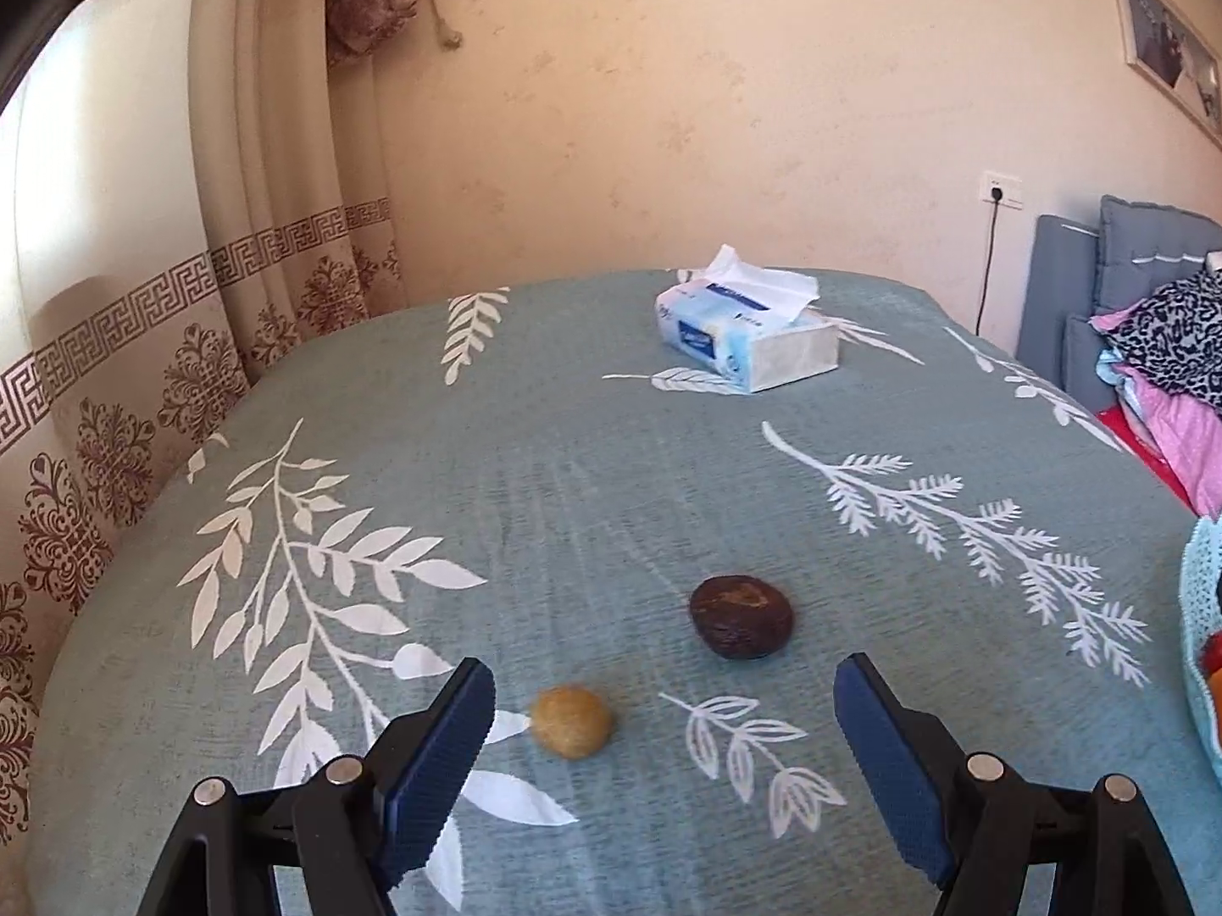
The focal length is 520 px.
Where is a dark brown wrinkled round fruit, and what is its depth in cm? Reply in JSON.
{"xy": [742, 617], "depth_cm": 19.3}
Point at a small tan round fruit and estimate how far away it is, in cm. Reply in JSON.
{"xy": [573, 720], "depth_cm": 16.3}
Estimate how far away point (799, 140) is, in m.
0.913
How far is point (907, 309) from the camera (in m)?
0.492
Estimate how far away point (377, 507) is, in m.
0.275
